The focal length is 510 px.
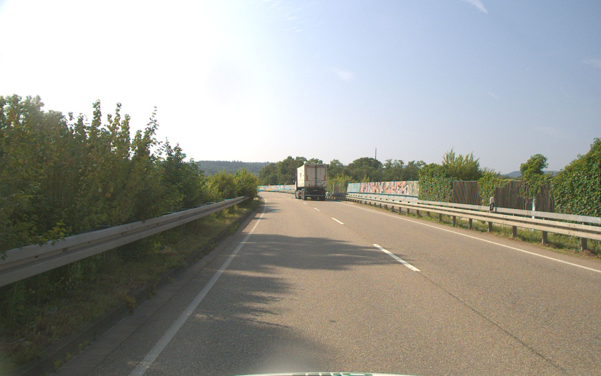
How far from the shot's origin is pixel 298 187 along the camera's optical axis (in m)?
65.9

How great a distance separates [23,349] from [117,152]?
3.81m

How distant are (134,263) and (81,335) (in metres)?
3.82

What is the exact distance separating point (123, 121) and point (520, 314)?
21.7 feet

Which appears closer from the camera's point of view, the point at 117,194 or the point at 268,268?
the point at 117,194

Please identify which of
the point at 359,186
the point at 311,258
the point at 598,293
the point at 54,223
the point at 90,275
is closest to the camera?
the point at 54,223

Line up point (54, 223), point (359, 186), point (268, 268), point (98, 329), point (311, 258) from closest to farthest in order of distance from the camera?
1. point (98, 329)
2. point (54, 223)
3. point (268, 268)
4. point (311, 258)
5. point (359, 186)

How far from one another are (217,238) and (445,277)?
6686 millimetres

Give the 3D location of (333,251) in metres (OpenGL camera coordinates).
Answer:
(0.68, -1.55, -12.35)

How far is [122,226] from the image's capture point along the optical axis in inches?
302

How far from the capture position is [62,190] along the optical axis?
634 centimetres

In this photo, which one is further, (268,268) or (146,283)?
(268,268)

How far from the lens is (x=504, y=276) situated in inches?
356

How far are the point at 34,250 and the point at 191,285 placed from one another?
3285 millimetres

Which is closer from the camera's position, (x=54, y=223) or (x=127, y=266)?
(x=54, y=223)

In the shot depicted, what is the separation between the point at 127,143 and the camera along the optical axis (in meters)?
7.57

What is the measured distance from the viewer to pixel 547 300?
7.10 metres

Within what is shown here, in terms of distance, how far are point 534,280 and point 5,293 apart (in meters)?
7.88

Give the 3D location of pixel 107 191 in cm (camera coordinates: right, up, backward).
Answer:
(-296, -10, -758)

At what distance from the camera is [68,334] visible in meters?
4.72

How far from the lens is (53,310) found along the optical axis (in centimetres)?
531

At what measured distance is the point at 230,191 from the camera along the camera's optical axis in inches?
968

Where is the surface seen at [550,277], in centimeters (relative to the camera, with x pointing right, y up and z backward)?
(456, -163, -941)
